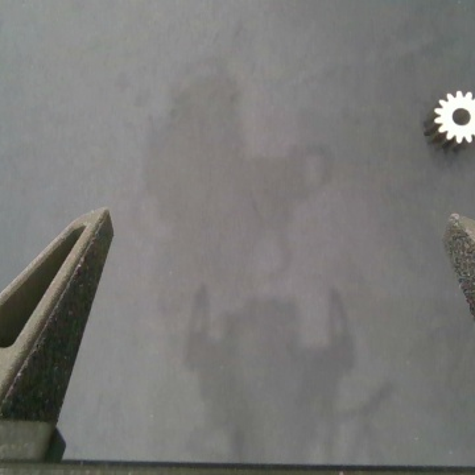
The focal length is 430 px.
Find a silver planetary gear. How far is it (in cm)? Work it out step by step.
Position in the image: (458, 120)
Edge pixels: (444, 147), (473, 97)
Apparent size = √((473 − 444)² + (147 − 97)²) = 58 px
Real size ≈ 4.4 cm
Distance = focal length × real size / apparent size = 430 × 4.4 / 58 = 32.6 cm
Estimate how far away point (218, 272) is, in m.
0.36
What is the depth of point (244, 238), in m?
0.36
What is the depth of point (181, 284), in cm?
35.6
